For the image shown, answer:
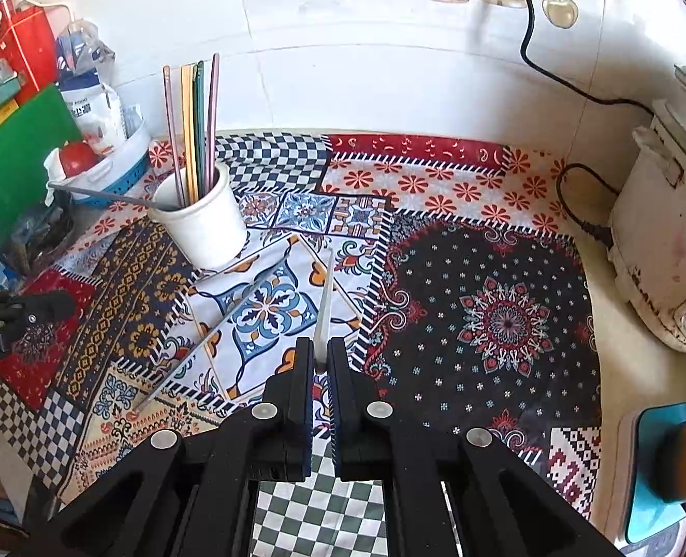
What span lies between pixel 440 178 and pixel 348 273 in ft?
0.65

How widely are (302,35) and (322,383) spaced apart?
0.39 meters

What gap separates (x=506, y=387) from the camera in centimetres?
24.8

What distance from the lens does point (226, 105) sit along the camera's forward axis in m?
0.41

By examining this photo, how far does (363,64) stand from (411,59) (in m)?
0.06

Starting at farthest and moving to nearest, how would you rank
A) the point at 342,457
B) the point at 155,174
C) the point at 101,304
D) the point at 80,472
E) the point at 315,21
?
the point at 155,174, the point at 101,304, the point at 315,21, the point at 80,472, the point at 342,457

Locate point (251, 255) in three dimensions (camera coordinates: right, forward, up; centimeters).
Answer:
(-10.4, 35.3, 2.5)

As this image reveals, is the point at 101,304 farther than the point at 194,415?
Yes

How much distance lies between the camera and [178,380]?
27.0cm

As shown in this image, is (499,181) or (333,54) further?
(499,181)

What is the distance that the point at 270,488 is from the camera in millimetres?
214

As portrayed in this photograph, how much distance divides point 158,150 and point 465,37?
47.6 centimetres

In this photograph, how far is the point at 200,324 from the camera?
305 mm

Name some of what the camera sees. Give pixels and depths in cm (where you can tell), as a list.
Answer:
- cup [205, 228]: 29.4 cm
- white chopstick [325, 305]

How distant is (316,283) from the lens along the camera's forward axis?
0.33 metres

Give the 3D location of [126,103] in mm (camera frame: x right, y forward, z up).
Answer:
(-390, 421, 321)

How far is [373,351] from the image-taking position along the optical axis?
279 mm

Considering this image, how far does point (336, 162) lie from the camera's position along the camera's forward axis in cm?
44.2
